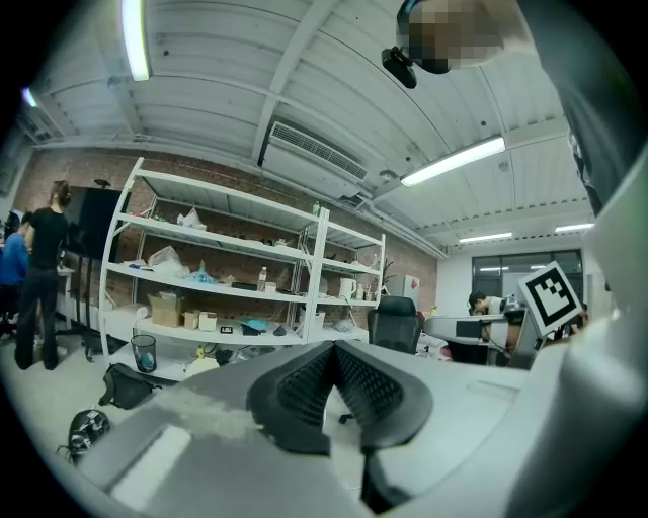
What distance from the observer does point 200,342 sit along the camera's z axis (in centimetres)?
128.3

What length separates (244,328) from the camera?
1191 millimetres

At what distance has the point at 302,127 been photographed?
1384 mm

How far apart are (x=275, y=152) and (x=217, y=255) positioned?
134.2cm

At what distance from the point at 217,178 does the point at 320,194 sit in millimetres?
1404

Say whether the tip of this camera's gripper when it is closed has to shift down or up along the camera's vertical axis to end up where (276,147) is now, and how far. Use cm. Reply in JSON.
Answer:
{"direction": "up", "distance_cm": 128.4}

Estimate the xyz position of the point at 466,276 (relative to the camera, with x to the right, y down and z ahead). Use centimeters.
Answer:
(387.2, 43.6, 335.4)

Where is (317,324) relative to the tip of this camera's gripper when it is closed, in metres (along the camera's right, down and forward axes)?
(-0.116, 0.691, 1.602)

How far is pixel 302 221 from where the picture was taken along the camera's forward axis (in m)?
1.628

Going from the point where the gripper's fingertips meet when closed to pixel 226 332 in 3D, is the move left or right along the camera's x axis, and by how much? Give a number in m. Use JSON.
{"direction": "left", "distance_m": 0.884}

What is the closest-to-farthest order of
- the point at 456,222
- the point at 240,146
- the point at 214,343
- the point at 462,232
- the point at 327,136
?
1. the point at 214,343
2. the point at 327,136
3. the point at 240,146
4. the point at 456,222
5. the point at 462,232

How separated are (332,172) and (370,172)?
23.79 inches

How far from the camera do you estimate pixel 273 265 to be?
1856 millimetres

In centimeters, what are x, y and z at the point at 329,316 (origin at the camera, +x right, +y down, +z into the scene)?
(4.4, 82.3, 219.2)

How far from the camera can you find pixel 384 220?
2525 millimetres

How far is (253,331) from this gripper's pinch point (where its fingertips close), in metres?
1.414

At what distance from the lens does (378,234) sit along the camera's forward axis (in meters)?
2.816

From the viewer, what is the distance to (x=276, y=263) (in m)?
1.875

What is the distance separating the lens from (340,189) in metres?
1.984

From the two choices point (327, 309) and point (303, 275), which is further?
point (327, 309)

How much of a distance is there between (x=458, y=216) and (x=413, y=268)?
5.018 feet

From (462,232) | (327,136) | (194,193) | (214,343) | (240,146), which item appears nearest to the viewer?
(194,193)

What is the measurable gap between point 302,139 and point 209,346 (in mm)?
2423

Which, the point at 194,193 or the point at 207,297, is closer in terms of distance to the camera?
the point at 194,193

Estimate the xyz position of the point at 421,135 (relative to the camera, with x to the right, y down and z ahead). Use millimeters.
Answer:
(998, -1328, 1174)

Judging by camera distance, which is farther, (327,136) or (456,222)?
(456,222)

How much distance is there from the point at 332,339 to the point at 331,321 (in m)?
0.751
